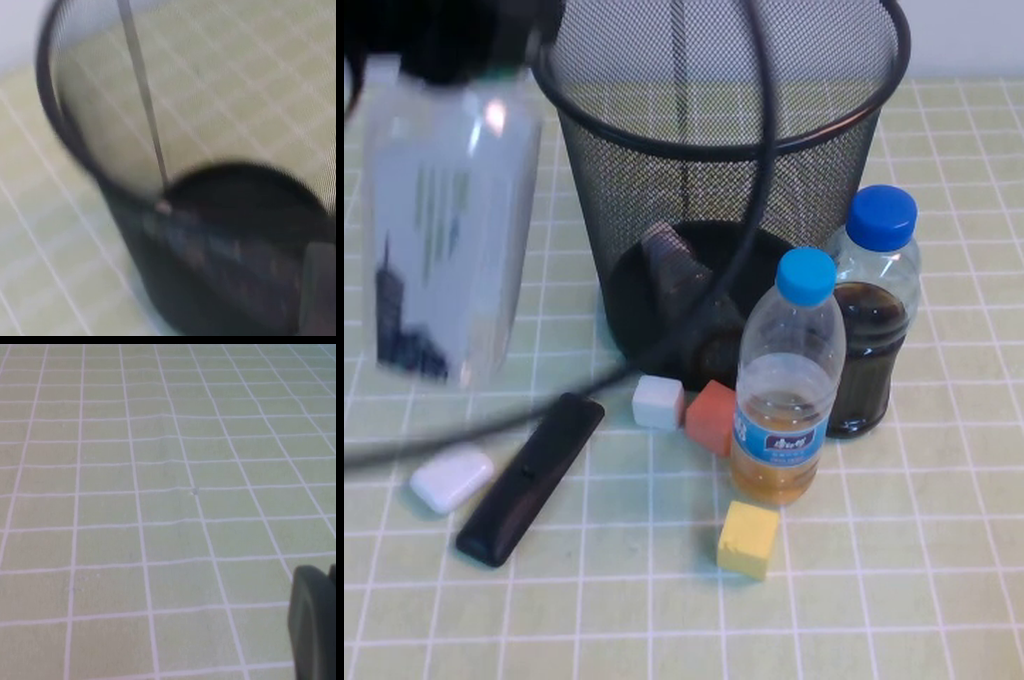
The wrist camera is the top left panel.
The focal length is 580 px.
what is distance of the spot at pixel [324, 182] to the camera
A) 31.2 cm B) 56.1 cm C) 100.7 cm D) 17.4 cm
B)
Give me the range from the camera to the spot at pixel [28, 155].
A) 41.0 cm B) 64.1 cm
B)
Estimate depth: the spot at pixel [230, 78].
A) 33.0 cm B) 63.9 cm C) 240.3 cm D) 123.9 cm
B)
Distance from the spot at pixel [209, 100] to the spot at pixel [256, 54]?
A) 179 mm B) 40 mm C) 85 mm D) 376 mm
C)
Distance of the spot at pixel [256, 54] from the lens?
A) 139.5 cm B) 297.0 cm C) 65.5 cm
C)
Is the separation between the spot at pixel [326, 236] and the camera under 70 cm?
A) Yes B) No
A)
